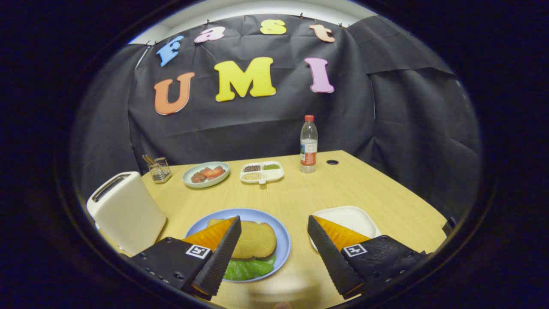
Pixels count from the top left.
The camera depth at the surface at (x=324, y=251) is 8.3 cm.
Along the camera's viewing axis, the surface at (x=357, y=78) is 69.0 cm out.
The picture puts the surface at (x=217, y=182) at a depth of 45.5 cm.
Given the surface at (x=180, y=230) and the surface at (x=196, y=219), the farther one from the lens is the surface at (x=196, y=219).
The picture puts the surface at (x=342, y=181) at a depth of 45.2 cm.
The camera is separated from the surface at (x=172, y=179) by 47.9 cm.
